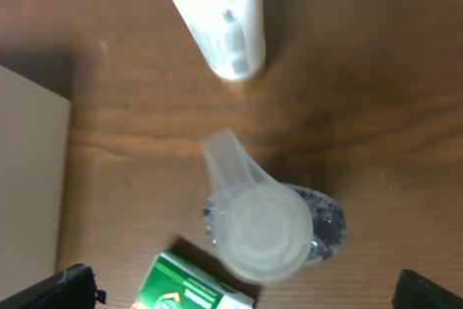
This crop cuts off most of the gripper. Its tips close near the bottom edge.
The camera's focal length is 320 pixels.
Query: Is the gripper going to be short of the small green box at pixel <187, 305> even after moving 6 centimetres in the direction it points?
A: Yes
B: No
Result: A
Query: In image terms, is the small green box left of the end effector?
A: Yes
B: No
Result: A
Query: Compute the displacement from the fingertips to the bottle at pixel <225, 21> in the end-effector frame.
A: left: 1.0 centimetres, down: 7.6 centimetres and forward: 14.1 centimetres
B: left: 1.0 centimetres, up: 7.6 centimetres and forward: 14.1 centimetres
Result: B
